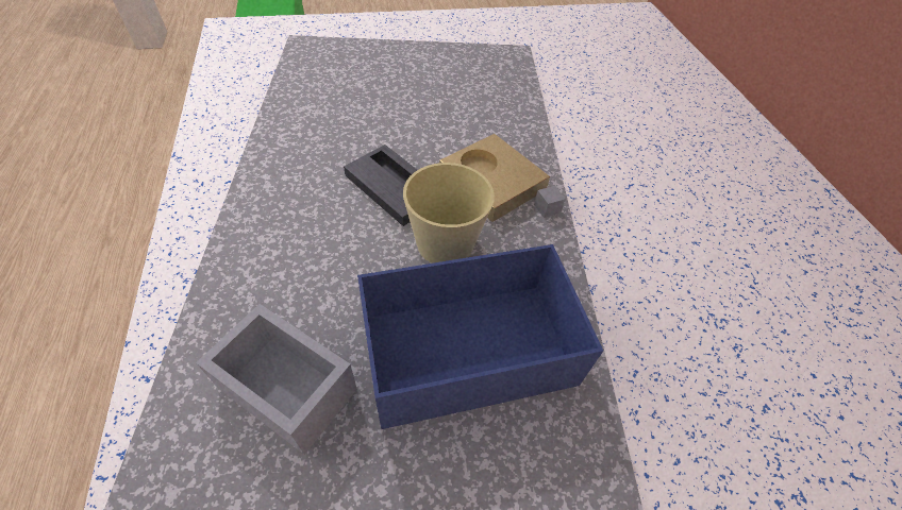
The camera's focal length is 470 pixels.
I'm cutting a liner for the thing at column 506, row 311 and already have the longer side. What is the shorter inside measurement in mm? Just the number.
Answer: 100
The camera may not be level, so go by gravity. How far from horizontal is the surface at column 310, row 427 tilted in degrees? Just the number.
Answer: 90
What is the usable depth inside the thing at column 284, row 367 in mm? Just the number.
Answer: 42
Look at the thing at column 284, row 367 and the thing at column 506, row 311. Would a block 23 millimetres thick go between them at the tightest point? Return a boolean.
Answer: false
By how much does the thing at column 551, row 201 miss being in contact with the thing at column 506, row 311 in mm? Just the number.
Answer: 96
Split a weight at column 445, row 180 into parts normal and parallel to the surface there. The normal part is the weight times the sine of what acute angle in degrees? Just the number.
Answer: 10
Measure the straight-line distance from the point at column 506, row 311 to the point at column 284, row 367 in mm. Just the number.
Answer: 205
